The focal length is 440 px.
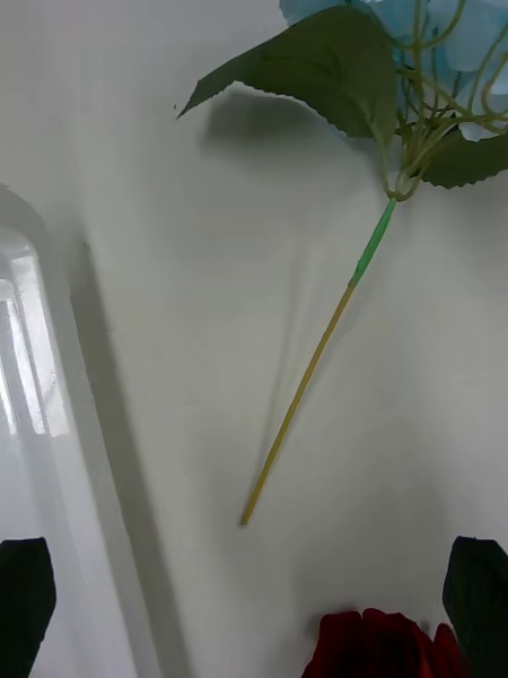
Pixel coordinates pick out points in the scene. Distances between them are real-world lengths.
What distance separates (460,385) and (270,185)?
5.81 inches

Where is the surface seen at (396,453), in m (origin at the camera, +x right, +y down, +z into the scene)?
(0.075, 0.060, 0.234)

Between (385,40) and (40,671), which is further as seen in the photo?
(40,671)

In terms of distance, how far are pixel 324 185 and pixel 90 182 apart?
0.120 m

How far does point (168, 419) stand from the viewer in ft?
0.726

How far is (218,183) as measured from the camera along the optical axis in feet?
0.746

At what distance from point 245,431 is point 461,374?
0.394 ft

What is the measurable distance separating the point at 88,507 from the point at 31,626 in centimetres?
8.4

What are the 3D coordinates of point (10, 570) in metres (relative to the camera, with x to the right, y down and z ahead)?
(-0.049, 0.047, 0.089)

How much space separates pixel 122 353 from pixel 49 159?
0.104 meters

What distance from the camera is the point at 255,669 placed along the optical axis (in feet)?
0.731

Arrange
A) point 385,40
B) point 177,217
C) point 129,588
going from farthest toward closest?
point 177,217 > point 129,588 > point 385,40

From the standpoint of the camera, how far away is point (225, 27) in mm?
230

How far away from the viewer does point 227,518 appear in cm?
22.3

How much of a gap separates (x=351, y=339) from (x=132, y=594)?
0.160 meters

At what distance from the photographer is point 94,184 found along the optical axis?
0.220 m

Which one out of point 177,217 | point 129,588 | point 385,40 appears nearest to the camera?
point 385,40

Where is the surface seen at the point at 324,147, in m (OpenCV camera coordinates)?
(0.038, -0.102, 0.234)

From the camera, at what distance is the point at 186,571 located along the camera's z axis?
0.723 ft

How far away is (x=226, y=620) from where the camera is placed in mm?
222

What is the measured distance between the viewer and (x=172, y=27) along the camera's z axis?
22.7 cm

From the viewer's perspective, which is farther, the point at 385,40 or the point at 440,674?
the point at 440,674
